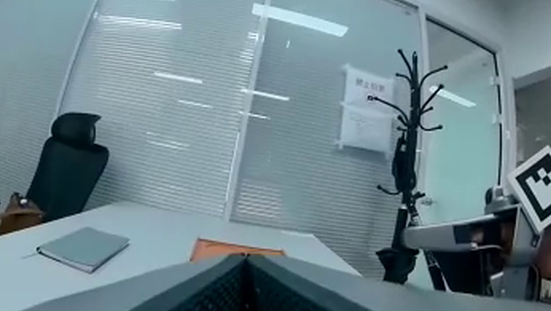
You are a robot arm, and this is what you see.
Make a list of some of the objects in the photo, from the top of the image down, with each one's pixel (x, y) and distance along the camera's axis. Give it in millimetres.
1. white paper sign: [368, 125], 1305 mm
2. gray notebook: [86, 249], 502 mm
3. orange folder: [204, 249], 566 mm
4. black coat rack: [398, 262], 893 mm

